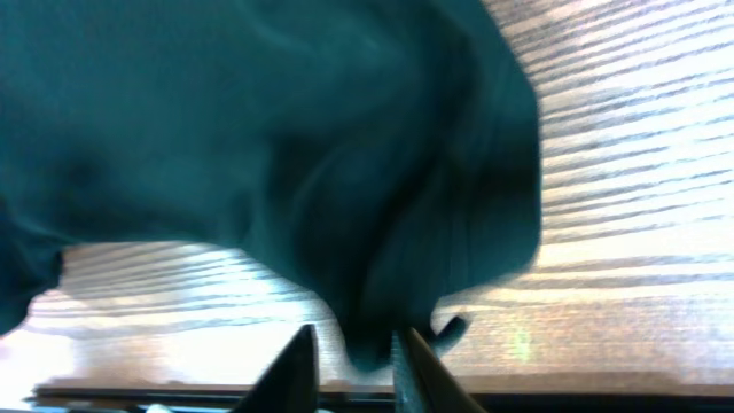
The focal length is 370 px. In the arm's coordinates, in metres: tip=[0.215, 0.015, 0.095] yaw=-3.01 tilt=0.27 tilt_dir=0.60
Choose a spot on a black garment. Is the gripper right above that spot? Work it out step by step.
Black garment: pixel (304, 131)
Going straight down, the gripper lands at: (415, 168)
Error right in the image ≈ -0.057 m
Error up in the image ≈ 0.014 m
Image right, in the arm's axes = (cos(yaw), sin(yaw)) = (cos(-3.01), sin(-3.01)) = (-0.991, -0.131)
Image up, in the arm's axes = (-sin(yaw), cos(yaw)) = (0.131, -0.991)
Move = error right × image right + error up × image up = -0.057 × (-0.991, -0.131) + 0.014 × (0.131, -0.991) = (0.058, -0.006) m
Goal = tip + move = (0.215, 0.015) + (0.058, -0.006) = (0.273, 0.009) m
Distance to move = √(0.058² + (-0.006)²) = 0.058 m
Lined up (within 0.02 m)? 0.058 ≥ 0.02, so no
